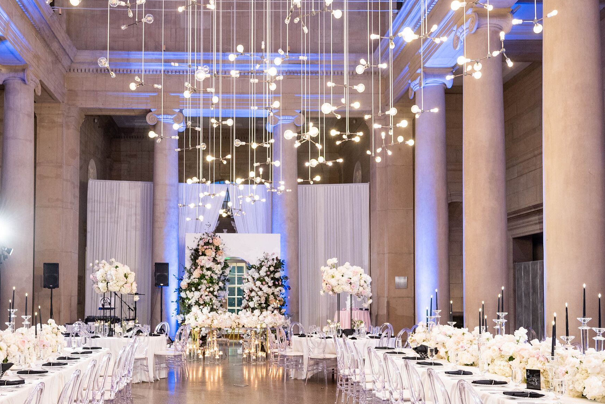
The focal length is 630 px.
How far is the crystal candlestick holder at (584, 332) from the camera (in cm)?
663.3
